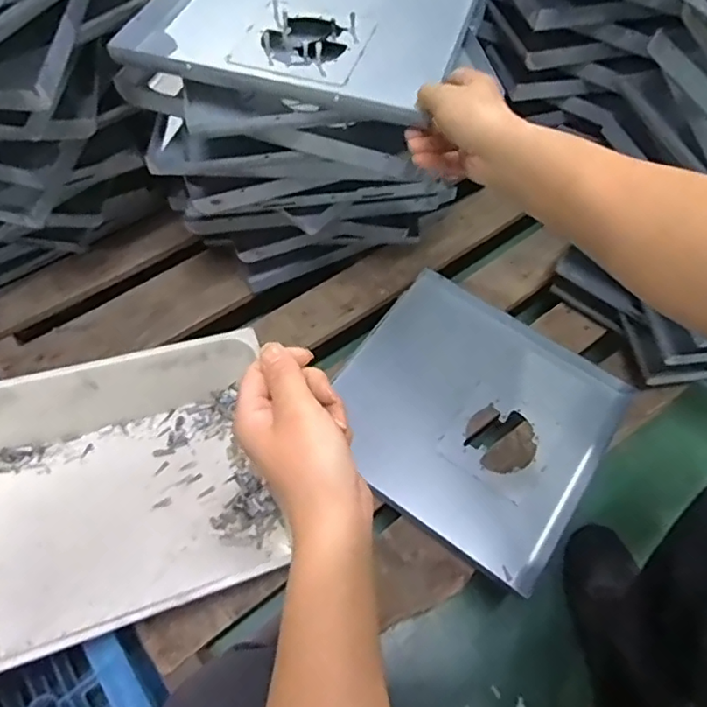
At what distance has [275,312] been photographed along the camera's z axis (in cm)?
81.6

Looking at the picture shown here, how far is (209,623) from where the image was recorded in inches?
25.12

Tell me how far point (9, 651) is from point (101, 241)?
53.6cm

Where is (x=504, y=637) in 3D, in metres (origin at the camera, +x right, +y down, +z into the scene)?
(0.197, 0.370, 0.731)

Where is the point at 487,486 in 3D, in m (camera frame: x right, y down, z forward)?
(0.171, 0.169, 0.714)

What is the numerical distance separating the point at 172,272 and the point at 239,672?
601 mm

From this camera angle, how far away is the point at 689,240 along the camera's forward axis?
1.135 feet

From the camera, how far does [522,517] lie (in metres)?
0.689

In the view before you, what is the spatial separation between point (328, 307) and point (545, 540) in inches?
16.70

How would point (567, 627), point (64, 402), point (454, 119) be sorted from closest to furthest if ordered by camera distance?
point (454, 119), point (64, 402), point (567, 627)

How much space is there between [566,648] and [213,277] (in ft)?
2.299

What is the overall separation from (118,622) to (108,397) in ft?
0.890

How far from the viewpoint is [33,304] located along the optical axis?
32.29 inches

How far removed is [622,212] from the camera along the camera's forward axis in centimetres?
37.8

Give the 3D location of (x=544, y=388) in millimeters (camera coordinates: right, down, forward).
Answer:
(265, 48, 776)

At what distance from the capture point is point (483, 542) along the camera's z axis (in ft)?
2.280

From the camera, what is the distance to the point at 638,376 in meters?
0.775

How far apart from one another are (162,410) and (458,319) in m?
0.429

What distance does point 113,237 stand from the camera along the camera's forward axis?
827 mm

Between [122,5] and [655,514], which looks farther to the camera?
[655,514]

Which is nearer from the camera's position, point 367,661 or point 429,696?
point 367,661

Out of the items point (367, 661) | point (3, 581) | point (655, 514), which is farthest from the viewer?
point (655, 514)

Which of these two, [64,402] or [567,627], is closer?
[64,402]
